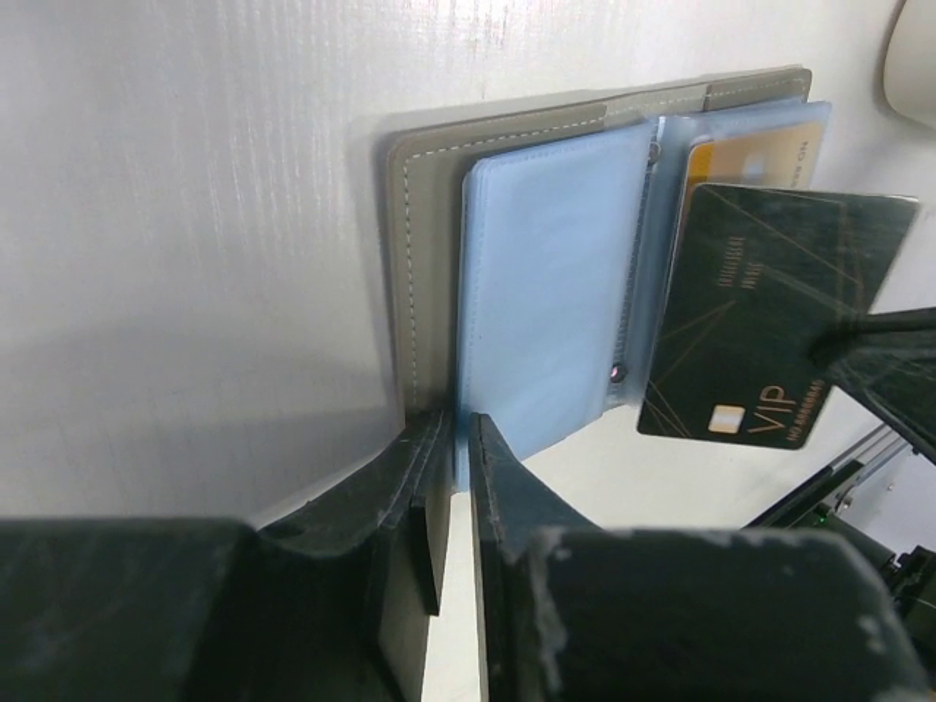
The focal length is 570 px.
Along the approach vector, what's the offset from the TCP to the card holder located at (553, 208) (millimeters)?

around 35 mm

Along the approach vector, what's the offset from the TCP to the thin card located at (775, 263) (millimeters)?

around 38 mm

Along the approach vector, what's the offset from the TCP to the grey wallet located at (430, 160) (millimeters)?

around 24 mm

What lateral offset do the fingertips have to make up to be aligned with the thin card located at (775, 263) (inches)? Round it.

right: 3 in

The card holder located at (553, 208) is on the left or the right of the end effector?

right

